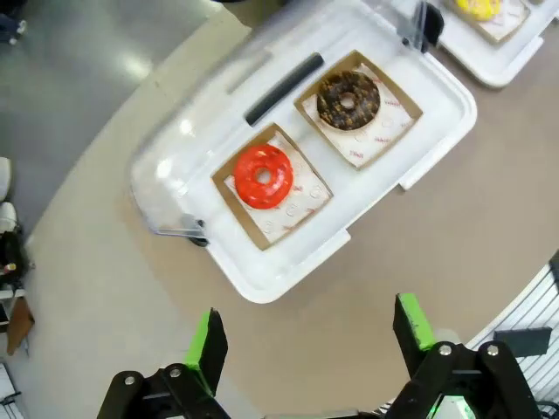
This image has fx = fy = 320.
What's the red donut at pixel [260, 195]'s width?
8.4 centimetres
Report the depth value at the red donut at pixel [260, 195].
45.0 centimetres
